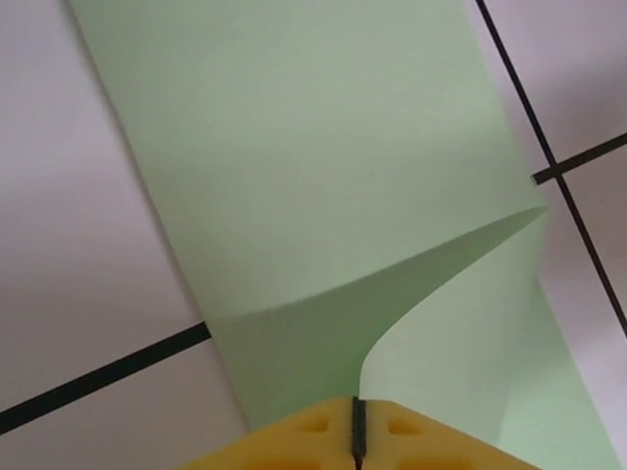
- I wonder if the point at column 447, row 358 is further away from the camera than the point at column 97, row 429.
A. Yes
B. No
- A
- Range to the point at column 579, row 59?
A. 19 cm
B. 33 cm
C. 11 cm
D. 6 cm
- A
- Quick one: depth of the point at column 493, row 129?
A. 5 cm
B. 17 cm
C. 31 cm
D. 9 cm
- B
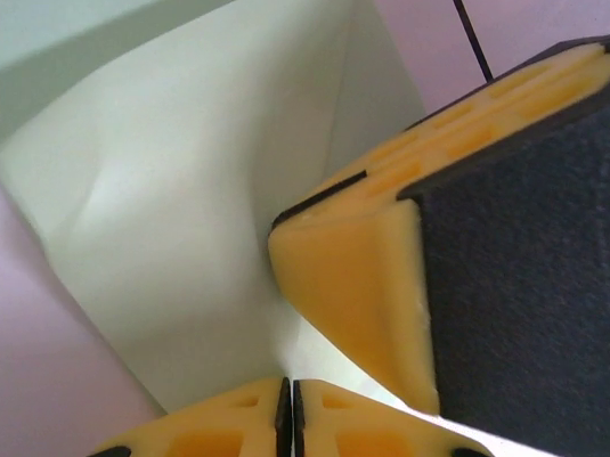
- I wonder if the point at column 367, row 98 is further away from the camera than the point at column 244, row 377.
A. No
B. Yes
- B
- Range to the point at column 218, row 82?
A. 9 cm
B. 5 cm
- A
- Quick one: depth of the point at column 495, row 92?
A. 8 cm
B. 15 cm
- A
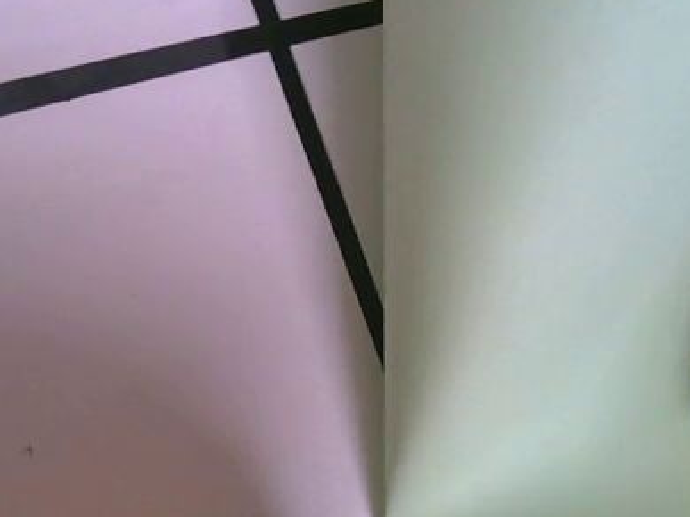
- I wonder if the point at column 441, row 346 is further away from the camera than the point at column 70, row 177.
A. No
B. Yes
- B
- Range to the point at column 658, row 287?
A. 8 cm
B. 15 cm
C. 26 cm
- B
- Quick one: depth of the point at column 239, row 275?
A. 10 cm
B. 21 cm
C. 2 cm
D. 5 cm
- A
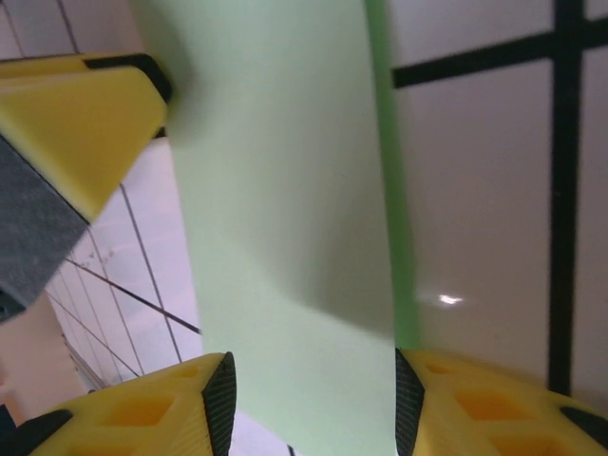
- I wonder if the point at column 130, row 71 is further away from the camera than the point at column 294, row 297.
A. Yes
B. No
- B
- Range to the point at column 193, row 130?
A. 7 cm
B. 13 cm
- B
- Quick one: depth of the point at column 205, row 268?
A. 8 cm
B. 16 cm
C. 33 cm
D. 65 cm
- B
